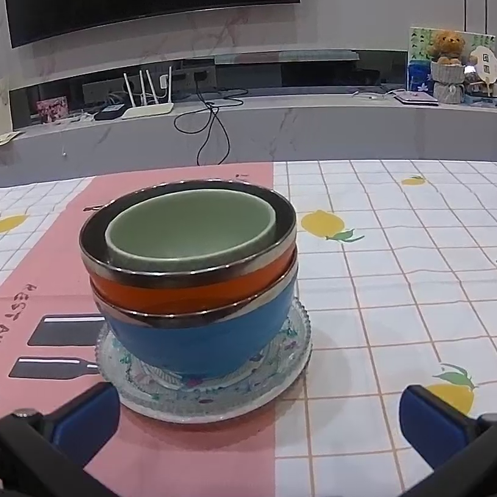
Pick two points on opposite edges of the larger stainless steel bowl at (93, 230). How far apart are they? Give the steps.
True span ≈ 11.9 cm
Edge pixels: (80, 243), (296, 225)
Apparent span = √((296 - 80)² + (243 - 225)²) = 217 px
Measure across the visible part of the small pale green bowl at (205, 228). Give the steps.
True span ≈ 9.4 cm
Edge pixels: (106, 244), (275, 216)
Apparent span = √((275 - 106)² + (244 - 216)²) = 171 px
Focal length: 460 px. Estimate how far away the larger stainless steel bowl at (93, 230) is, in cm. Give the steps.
Distance from the camera = focal length × true span / apparent span = 460 × 11.9 / 217 = 25.2 cm
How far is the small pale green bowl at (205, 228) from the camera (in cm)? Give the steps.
Distance from the camera = focal length × true span / apparent span = 460 × 9.4 / 171 = 25.3 cm
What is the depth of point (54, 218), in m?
0.573
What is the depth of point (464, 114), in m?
1.495
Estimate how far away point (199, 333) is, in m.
0.228
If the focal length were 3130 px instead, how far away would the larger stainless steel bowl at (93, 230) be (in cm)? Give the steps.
Distance from the camera = focal length × true span / apparent span = 3130 × 11.9 / 217 = 171.6 cm
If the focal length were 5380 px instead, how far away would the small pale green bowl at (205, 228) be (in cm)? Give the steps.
Distance from the camera = focal length × true span / apparent span = 5380 × 9.4 / 171 = 295.7 cm
